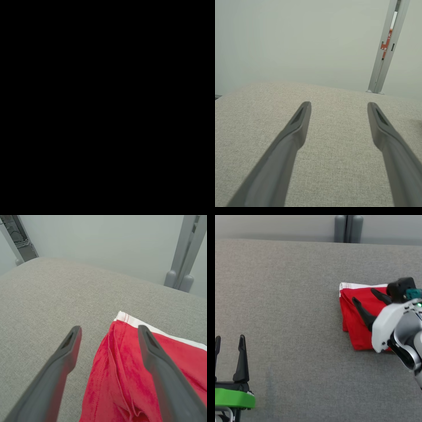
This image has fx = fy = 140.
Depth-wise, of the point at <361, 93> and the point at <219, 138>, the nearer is the point at <219, 138>.
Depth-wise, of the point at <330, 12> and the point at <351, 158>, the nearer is the point at <351, 158>.
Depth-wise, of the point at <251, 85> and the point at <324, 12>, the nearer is the point at <251, 85>.
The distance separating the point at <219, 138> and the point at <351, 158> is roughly 236 mm.
